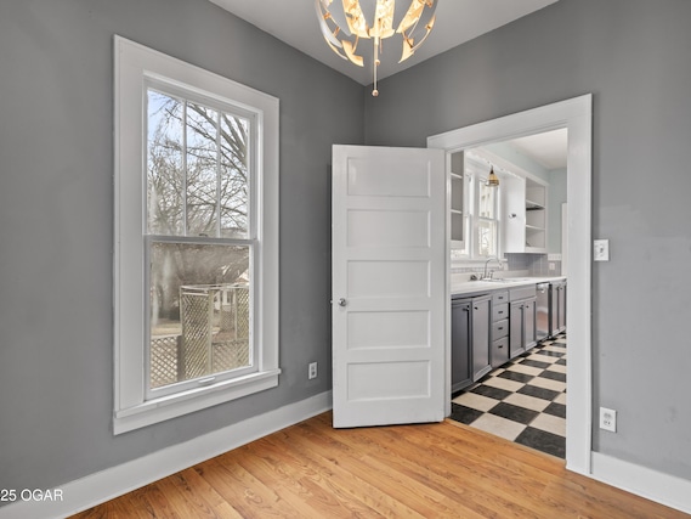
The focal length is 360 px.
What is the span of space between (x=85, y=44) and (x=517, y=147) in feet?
16.8

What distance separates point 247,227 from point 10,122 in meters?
1.23

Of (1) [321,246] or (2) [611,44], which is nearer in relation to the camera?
(2) [611,44]

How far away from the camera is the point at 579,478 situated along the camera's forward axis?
1.98 m

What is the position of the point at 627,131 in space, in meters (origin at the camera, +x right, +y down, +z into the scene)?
(1.53, -0.69, 1.91)

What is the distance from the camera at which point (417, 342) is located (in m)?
2.71

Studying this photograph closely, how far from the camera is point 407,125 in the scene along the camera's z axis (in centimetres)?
300

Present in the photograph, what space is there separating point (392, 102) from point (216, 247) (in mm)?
1909

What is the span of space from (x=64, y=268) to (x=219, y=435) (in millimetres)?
1309

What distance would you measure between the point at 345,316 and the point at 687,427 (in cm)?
197

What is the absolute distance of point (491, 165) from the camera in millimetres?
4729

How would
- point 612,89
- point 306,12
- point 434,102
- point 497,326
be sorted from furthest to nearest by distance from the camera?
point 497,326 > point 434,102 > point 306,12 > point 612,89

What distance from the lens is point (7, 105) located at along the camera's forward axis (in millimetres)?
1645

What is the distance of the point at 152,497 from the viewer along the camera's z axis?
6.25 feet

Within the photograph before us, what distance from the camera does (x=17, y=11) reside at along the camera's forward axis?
1.67 meters

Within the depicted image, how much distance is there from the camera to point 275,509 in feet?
5.89

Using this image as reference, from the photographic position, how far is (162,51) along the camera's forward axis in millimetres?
2085

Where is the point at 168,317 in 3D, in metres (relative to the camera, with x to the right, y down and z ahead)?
(-1.03, 0.34, 2.17)

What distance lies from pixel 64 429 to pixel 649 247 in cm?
304

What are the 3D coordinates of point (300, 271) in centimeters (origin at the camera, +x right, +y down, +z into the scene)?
(-34, 9, 279)

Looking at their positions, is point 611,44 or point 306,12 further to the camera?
point 306,12

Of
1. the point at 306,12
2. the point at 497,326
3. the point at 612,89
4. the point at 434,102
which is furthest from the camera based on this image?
the point at 497,326

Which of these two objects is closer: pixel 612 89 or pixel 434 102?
pixel 612 89
